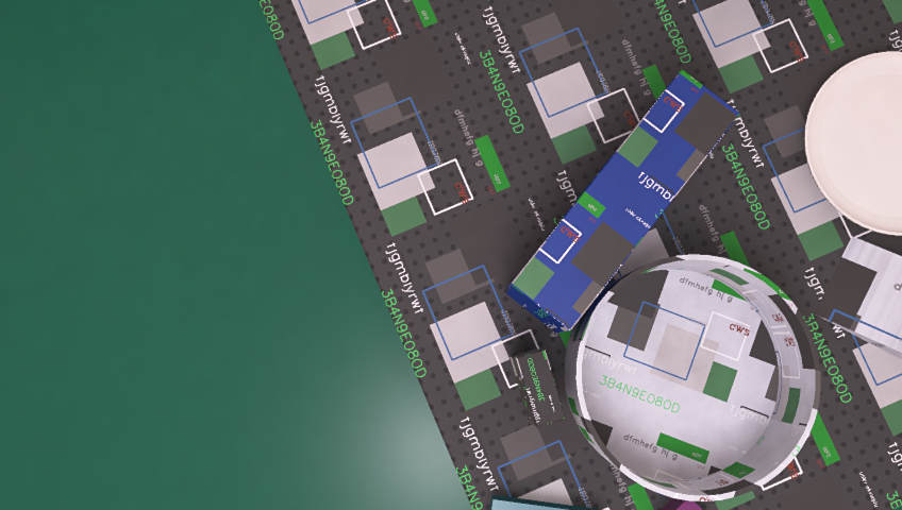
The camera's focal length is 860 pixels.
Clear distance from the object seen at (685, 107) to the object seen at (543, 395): 0.9in
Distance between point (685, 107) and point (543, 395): 9.9in
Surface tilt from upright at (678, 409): 90 degrees
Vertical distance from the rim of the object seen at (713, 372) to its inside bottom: 2.9in
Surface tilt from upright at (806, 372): 0 degrees
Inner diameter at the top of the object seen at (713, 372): 7.2in
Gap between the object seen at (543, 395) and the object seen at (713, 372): 0.5in
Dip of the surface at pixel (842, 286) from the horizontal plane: 18 degrees
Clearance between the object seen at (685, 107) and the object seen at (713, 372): 0.2in
